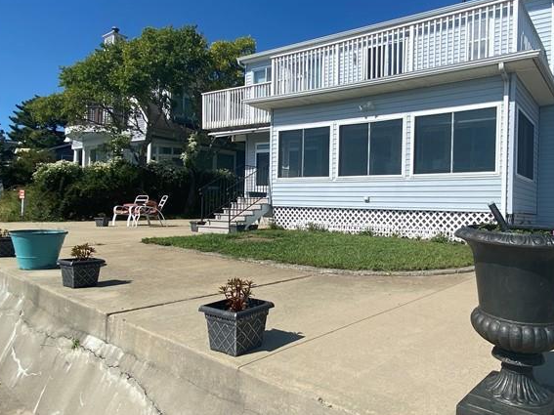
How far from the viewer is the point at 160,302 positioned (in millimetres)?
4329

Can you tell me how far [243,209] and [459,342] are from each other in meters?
10.5

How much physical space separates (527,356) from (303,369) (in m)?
1.30

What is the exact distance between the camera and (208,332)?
3.00 m

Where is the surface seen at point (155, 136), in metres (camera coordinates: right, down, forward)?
(-5.02, -3.12, 19.82)

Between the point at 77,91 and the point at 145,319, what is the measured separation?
56.2 feet

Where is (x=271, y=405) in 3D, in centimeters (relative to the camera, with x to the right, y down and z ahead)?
(-1, 107, 233)

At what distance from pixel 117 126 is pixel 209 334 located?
17932 millimetres

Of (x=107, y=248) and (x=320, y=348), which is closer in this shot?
(x=320, y=348)

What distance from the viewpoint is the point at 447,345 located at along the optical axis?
3.01m

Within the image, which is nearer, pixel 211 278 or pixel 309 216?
pixel 211 278

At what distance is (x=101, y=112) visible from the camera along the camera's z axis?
65.7 ft

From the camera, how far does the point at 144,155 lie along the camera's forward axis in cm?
1940

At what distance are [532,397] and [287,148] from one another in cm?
1126

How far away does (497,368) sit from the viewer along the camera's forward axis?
2583 mm

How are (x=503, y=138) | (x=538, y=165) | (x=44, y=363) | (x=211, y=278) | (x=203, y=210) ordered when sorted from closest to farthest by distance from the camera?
(x=44, y=363), (x=211, y=278), (x=503, y=138), (x=538, y=165), (x=203, y=210)

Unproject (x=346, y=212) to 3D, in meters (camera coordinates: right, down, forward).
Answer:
(1.90, 0.13, 11.06)

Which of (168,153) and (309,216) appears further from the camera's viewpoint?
(168,153)

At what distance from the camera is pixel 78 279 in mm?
4895

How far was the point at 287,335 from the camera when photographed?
10.9 feet

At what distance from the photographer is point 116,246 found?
9.13 meters

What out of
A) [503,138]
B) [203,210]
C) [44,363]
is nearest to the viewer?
[44,363]

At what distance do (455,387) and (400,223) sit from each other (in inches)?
313
